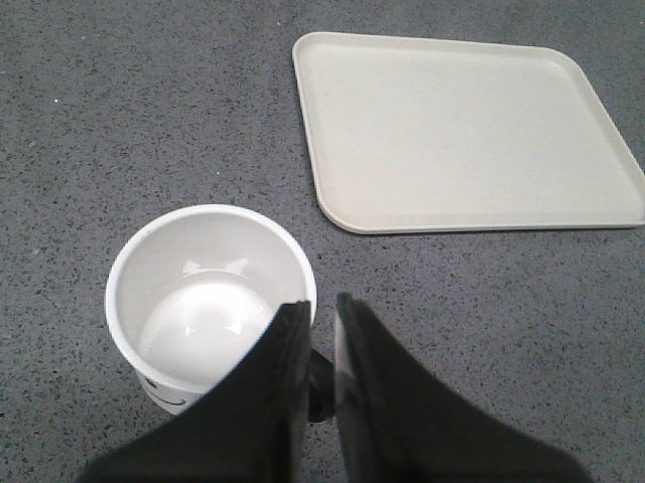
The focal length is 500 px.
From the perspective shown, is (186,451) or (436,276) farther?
(436,276)

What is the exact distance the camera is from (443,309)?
0.35m

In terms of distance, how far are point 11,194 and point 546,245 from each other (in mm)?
389

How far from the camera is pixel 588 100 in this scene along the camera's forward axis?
50.4 centimetres

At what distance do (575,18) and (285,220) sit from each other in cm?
46.9

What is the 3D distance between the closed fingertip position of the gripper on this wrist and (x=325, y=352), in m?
0.20

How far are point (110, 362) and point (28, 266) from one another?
0.264 feet

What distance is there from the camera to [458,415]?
66 mm

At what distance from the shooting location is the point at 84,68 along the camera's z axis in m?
0.39

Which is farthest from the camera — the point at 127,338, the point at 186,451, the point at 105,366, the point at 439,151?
the point at 439,151

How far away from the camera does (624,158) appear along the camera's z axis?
18.48 inches

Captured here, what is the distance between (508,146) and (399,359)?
406mm

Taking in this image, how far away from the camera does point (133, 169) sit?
354 mm

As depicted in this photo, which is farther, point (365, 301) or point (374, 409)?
point (365, 301)

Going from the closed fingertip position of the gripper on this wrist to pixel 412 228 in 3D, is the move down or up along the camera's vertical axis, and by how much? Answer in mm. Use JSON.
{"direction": "up", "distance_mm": 28}

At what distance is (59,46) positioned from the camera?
39.9 centimetres

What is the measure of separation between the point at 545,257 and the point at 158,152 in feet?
1.01

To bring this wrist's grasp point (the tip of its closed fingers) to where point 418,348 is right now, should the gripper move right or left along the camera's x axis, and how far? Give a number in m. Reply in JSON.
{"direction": "right", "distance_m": 0.063}

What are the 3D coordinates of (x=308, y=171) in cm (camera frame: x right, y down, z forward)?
(-1.1, -3.9, 38.7)

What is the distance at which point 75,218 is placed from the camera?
1.069 ft

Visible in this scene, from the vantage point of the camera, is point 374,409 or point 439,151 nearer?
point 374,409

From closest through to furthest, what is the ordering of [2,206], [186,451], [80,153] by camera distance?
[186,451] → [2,206] → [80,153]

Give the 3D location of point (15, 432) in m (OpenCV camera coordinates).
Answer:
(-0.158, 0.108, 0.257)

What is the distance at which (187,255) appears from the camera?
0.901 feet

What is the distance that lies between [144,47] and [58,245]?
19.2 centimetres

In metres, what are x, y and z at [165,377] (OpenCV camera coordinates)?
(-0.065, 0.065, 0.208)

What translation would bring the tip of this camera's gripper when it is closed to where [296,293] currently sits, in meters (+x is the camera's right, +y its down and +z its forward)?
(-0.013, 0.004, 0.140)
